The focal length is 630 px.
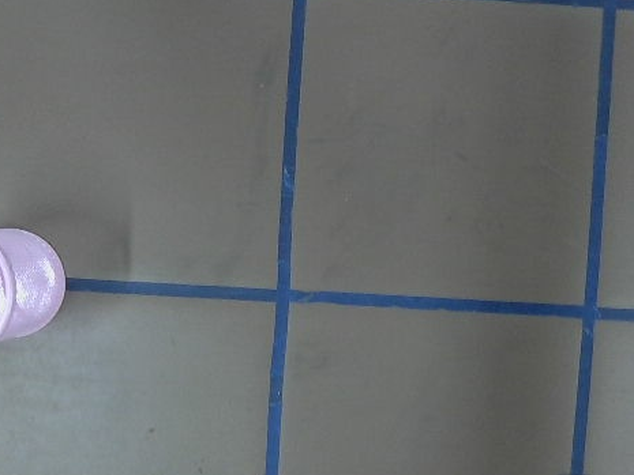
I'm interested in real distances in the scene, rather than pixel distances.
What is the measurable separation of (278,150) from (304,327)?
0.14 meters

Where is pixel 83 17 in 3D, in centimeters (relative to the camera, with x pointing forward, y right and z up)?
(48.4, -17.6, 16.6)

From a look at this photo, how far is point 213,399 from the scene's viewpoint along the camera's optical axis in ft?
1.58

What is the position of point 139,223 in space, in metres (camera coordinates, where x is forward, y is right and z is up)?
(0.483, -0.135, 0.010)

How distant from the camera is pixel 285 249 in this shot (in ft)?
1.59

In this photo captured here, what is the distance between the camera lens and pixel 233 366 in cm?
48.3

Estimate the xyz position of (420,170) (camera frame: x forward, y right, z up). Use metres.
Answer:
(0.489, 0.079, 0.051)

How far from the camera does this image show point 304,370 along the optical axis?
0.48 metres

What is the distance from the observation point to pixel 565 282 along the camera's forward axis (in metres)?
0.49

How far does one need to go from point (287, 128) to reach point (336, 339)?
0.545 feet

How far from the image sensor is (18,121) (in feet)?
1.58

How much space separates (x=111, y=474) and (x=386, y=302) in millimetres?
250

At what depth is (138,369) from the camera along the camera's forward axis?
1.578 ft

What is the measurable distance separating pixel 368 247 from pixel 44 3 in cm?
30.6

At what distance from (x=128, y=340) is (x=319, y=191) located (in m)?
0.19

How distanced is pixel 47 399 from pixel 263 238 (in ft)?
0.68

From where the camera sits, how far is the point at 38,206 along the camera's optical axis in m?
0.48

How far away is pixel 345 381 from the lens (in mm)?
485
